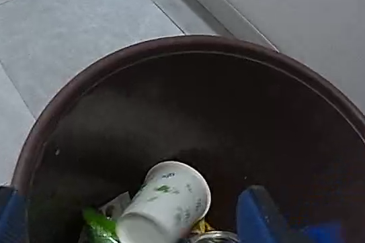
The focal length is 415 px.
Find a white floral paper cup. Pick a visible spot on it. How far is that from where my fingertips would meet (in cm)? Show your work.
Where the fingertips would meet: pixel (128, 200), depth ~ 13.1 cm
White floral paper cup: pixel (165, 209), depth ~ 34.7 cm
Forward = object depth - fingertip depth = 34.7 - 13.1 = 21.6 cm
Right of the fingertips ~ 3.1 cm
Down from the fingertips ~ 6.7 cm
Distance = sqrt(forward**2 + right**2 + down**2) = sqrt(21.6**2 + 3.1**2 + 6.7**2) = 22.8 cm
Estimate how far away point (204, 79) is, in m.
0.302
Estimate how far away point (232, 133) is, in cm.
34.6
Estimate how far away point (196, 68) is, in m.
0.293
